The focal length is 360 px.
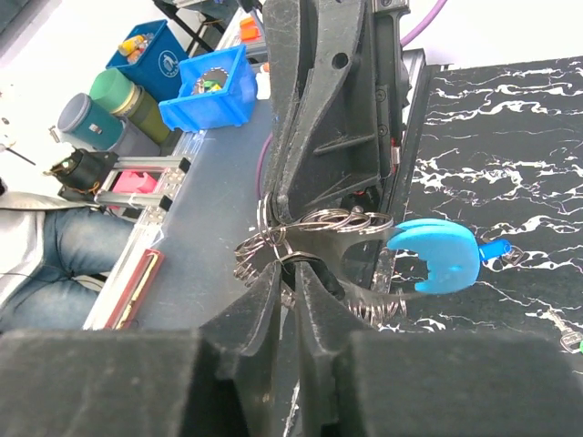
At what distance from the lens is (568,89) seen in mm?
562

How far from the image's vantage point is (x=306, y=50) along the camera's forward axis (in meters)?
0.175

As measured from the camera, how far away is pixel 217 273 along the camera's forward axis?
2.243 feet

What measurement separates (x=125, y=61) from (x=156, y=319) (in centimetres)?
211.8

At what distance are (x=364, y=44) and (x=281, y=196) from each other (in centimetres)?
9.1

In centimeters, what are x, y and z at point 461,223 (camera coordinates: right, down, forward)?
(25.4, 0.2, 53.4)

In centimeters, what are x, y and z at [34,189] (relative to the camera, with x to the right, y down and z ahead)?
(-71.8, -9.0, 98.4)

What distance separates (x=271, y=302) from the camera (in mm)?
98

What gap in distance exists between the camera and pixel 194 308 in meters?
0.668

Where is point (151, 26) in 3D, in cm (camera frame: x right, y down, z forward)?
(-89.9, -125.2, 226.6)

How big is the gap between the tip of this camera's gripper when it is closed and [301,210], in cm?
2.5

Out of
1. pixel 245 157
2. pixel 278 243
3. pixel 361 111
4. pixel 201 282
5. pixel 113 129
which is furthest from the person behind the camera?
pixel 113 129

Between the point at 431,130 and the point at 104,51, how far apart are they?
2.384m

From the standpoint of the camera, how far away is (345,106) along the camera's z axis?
18.6cm

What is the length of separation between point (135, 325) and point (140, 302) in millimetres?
45

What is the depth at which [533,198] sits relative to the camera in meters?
0.507

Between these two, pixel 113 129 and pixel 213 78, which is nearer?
pixel 213 78

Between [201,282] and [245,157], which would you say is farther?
[245,157]

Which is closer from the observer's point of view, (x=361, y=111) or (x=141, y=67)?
(x=361, y=111)

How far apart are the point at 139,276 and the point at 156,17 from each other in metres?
2.494

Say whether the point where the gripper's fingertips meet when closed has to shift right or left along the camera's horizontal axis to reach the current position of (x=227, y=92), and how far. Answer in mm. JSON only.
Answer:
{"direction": "left", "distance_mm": 139}

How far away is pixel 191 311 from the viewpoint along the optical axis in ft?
2.185

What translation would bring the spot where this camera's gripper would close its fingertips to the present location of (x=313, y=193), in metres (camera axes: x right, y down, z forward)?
(0.011, -0.033, 0.013)

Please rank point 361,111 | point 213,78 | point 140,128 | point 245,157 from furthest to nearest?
point 140,128
point 213,78
point 245,157
point 361,111

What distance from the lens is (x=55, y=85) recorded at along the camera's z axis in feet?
6.760

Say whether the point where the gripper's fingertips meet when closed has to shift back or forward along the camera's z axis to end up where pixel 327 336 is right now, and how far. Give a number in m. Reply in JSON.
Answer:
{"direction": "back", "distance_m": 0.076}
